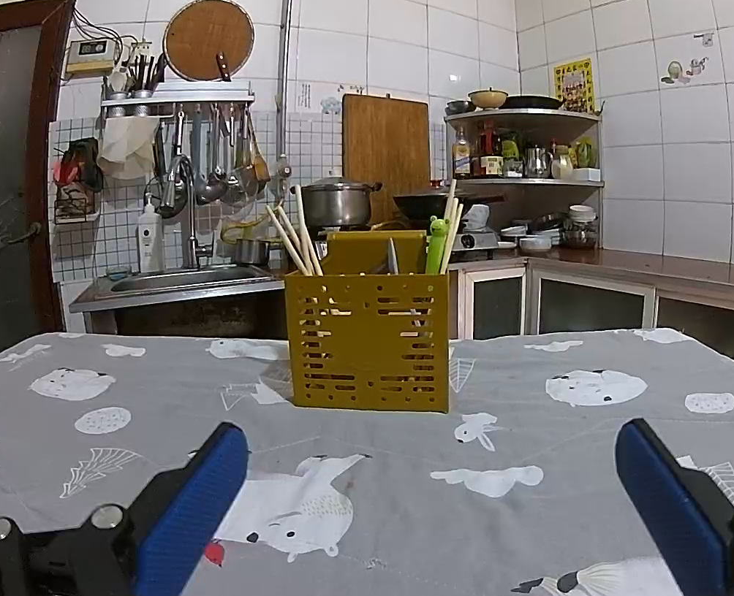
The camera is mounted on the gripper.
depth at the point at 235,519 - 25.8 cm
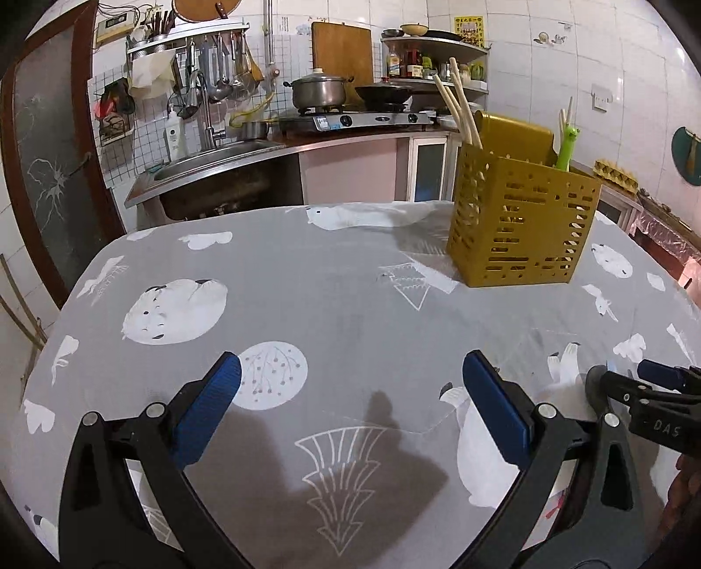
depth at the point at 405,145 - 118.7 cm
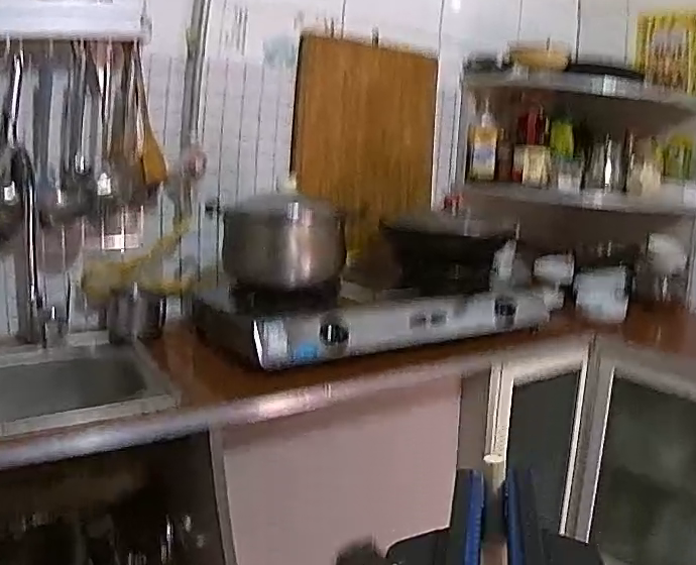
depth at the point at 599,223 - 190.7 cm
